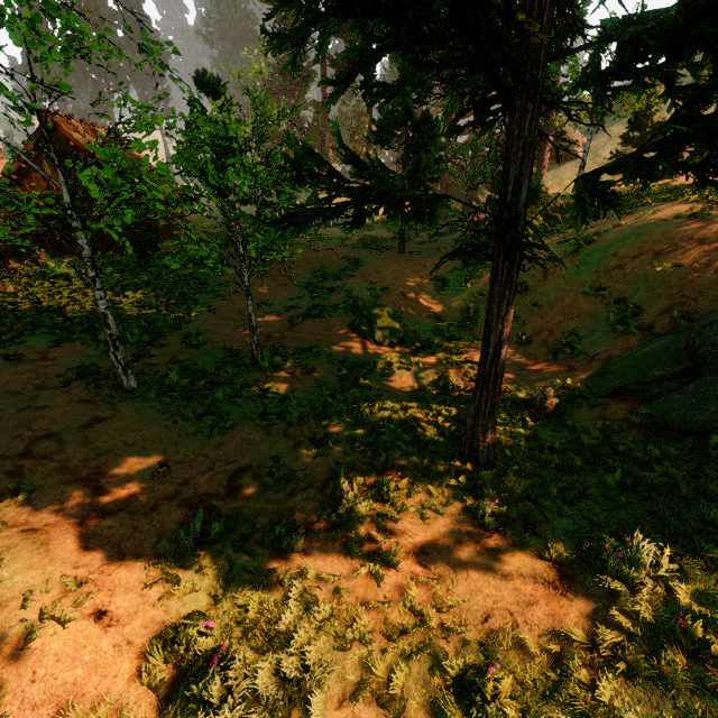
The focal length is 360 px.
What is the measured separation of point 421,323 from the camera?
13719 mm

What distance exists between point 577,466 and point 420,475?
2.75m

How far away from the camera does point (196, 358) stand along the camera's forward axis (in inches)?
425

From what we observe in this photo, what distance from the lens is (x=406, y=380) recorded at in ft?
32.3

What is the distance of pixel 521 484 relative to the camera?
20.5 ft

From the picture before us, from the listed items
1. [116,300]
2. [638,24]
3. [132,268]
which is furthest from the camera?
[132,268]

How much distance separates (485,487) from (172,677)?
4.98 m

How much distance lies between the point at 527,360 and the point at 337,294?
7821 mm

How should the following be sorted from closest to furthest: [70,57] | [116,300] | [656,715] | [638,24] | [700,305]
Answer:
1. [656,715]
2. [638,24]
3. [70,57]
4. [700,305]
5. [116,300]

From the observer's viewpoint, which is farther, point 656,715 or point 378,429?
point 378,429

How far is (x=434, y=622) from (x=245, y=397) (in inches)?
241

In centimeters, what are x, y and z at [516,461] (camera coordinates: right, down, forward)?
(305, 199, 695)

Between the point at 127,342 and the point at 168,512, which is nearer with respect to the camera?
the point at 168,512

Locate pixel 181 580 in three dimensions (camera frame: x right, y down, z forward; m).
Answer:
(-2.28, 2.84, 4.59)

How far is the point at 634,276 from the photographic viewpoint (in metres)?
10.1

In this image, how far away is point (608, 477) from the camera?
18.9ft

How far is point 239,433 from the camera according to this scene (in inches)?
296

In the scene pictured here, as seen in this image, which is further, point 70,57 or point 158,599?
point 70,57

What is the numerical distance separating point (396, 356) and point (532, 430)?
4553mm

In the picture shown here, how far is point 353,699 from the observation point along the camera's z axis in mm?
3438

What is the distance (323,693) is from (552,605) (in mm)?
2651

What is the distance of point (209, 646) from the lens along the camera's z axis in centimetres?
380

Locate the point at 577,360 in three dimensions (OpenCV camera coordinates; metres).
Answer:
(6.04, 0.05, 9.94)
